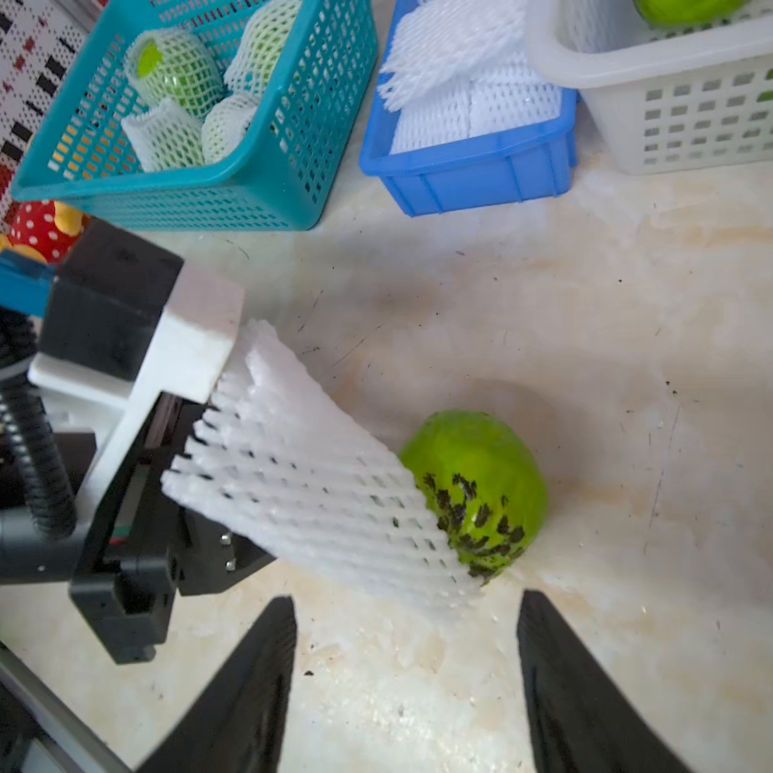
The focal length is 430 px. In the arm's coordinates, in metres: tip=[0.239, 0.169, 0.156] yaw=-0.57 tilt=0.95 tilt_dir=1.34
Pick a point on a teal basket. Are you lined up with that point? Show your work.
Teal basket: at (267, 189)
Going straight down, the gripper lands at: (523, 605)
Offset right in the image ≈ -0.142 m
Offset up in the image ≈ 0.249 m
Image right, in the arm's axes = (cos(yaw), sin(yaw)) = (cos(-0.57), sin(-0.57)) = (0.842, -0.540)
Image up, in the arm's axes = (-sin(yaw), cos(yaw)) = (0.540, 0.842)
Move = offset right * image right + offset up * image up = -0.142 * (0.842, -0.540) + 0.249 * (0.540, 0.842) = (0.015, 0.286) m
Goal = tip + move = (0.239, 0.169) + (0.015, 0.286) = (0.254, 0.455) m
Distance to move = sqrt(0.015^2 + 0.286^2) = 0.286 m
Lined up (within 0.02 m)? 0.286 >= 0.02, so no
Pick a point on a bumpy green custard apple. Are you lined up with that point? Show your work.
Bumpy green custard apple: at (473, 465)
Going straight down, the gripper lands at: (523, 605)
Offset right in the image ≈ -0.005 m
Offset up in the image ≈ 0.053 m
Image right, in the arm's axes = (cos(yaw), sin(yaw)) = (cos(-0.57), sin(-0.57)) = (0.842, -0.540)
Image up, in the arm's axes = (-sin(yaw), cos(yaw)) = (0.540, 0.842)
Move = offset right * image right + offset up * image up = -0.005 * (0.842, -0.540) + 0.053 * (0.540, 0.842) = (0.024, 0.047) m
Goal = tip + move = (0.239, 0.169) + (0.024, 0.047) = (0.263, 0.216) m
Distance to move = sqrt(0.024^2 + 0.047^2) = 0.053 m
Lined up (within 0.02 m)? 0.053 >= 0.02, so no
